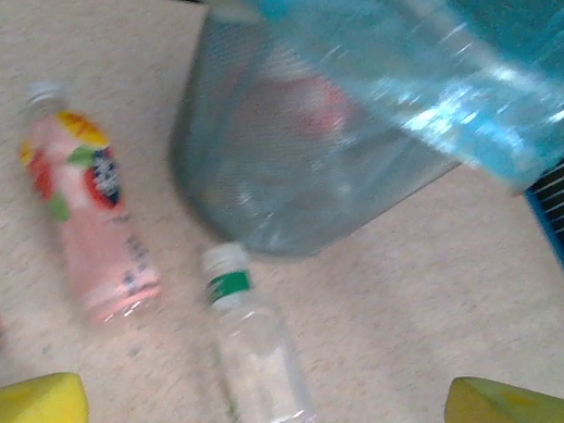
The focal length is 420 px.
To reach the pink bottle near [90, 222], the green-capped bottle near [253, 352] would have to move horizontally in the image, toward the left.
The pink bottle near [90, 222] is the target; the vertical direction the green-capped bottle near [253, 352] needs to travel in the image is up.
